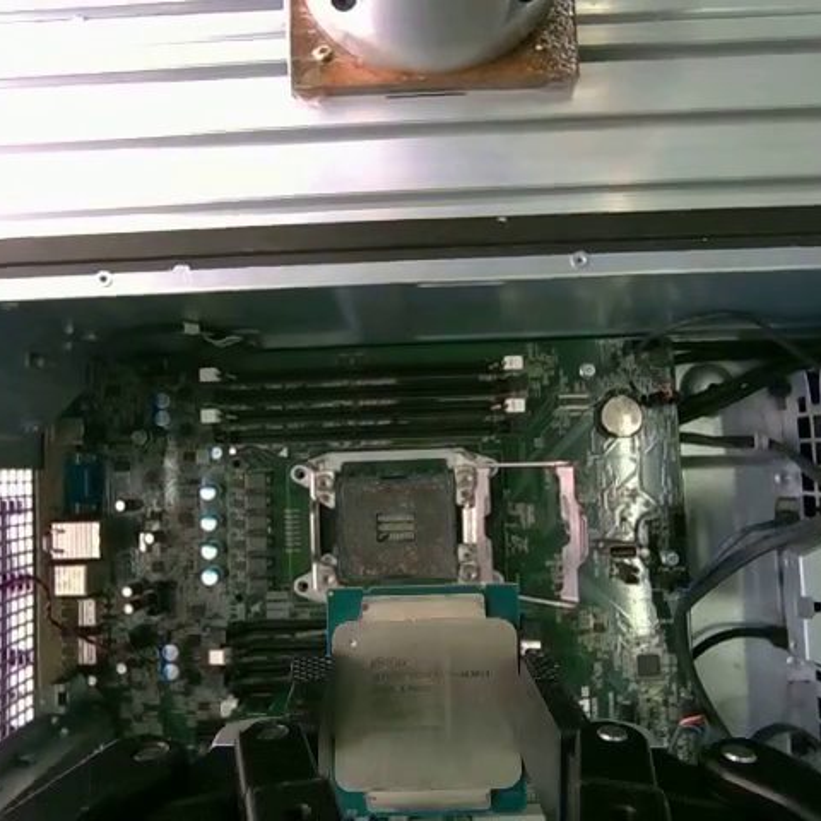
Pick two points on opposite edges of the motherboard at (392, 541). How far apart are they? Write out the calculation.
True size ≈ 28.4 cm
Opposite edges: (98, 541), (683, 541)
Size in pixels = 683 − 98 = 585 px
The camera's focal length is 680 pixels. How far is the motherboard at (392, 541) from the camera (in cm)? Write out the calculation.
Distance from the camera = focal length × true size / size in pixels = 680 × 28.4 / 585 = 33.0 cm
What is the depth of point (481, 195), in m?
0.370
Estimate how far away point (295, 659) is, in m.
0.331
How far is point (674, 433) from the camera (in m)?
0.338
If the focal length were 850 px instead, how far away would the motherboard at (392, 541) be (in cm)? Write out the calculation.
Distance from the camera = focal length × true size / size in pixels = 850 × 28.4 / 585 = 41.3 cm
